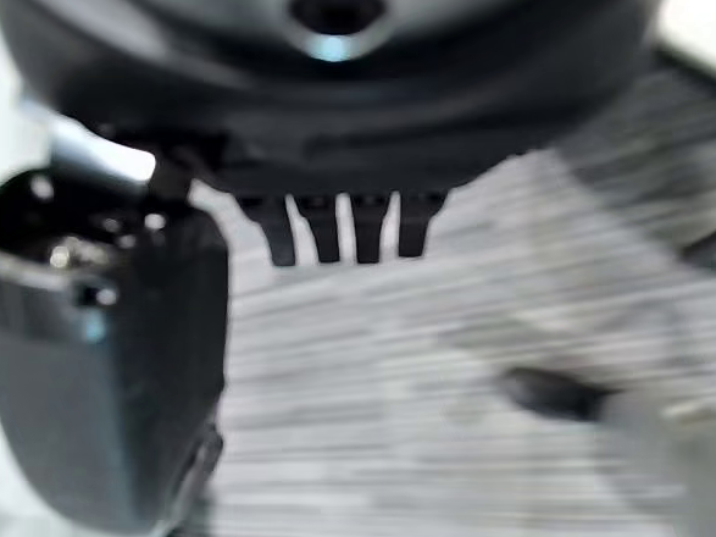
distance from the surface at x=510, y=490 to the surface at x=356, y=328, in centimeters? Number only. 34.4
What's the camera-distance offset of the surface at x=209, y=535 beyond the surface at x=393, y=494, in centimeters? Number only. 16.7
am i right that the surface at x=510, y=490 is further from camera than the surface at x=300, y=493 no
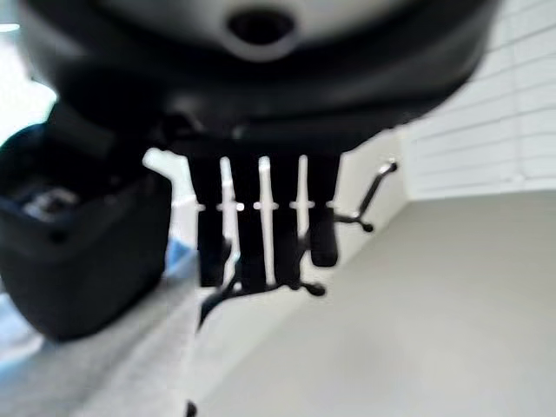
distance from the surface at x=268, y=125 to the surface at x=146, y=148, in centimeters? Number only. 3.2
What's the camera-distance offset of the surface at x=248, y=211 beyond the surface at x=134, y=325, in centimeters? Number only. 4.2
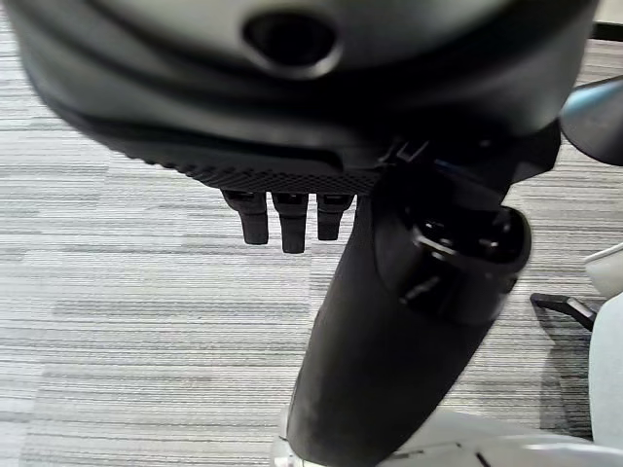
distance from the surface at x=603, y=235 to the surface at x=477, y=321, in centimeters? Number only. 73.6
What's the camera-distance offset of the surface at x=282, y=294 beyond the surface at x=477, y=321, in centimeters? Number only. 51.4
